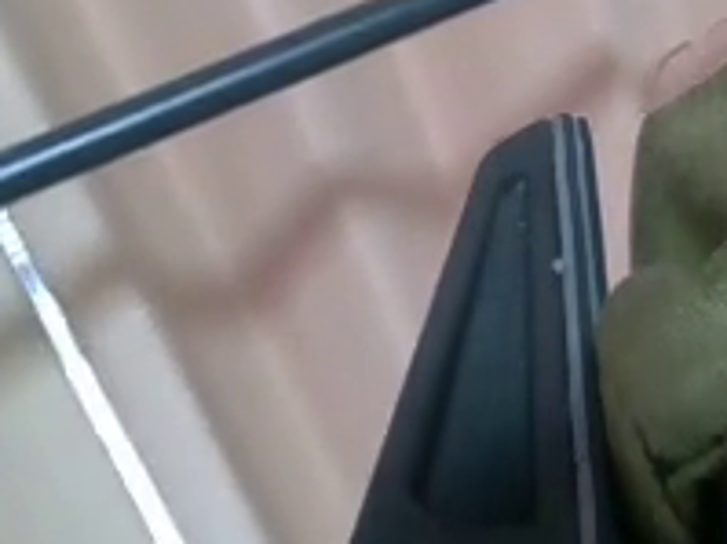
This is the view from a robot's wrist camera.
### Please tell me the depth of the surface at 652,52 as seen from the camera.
around 82.6 centimeters

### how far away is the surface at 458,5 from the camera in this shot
around 56.9 centimeters

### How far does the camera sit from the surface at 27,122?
around 70.6 centimeters

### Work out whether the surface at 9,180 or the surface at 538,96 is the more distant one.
the surface at 538,96

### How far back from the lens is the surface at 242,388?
around 83.7 centimeters

